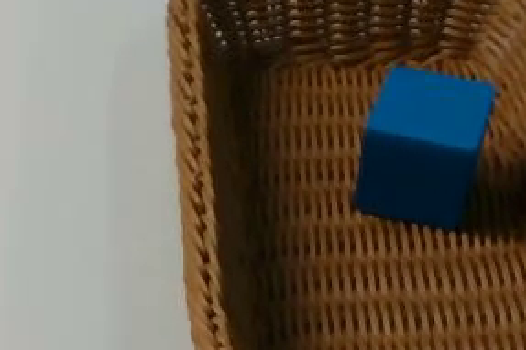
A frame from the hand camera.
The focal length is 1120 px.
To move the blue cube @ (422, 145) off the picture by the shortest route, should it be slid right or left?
right
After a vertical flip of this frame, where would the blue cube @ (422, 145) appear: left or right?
right
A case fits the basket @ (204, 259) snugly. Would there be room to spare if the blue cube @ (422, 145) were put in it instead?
yes
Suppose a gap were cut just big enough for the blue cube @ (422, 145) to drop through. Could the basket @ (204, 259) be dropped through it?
no
